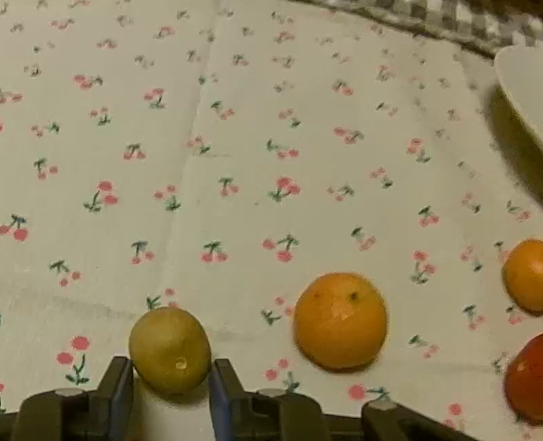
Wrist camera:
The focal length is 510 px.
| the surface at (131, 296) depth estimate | 19 cm |
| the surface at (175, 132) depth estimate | 25 cm |
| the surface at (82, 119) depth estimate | 24 cm |
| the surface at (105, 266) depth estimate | 19 cm |
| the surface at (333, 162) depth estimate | 27 cm |
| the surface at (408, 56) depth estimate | 37 cm |
